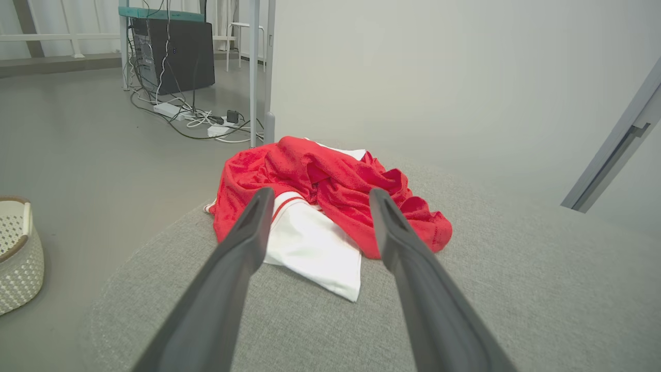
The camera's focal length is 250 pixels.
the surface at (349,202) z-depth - 27.4 cm
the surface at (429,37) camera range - 65.6 cm
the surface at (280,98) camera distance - 96.5 cm
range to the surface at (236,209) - 27.4 cm
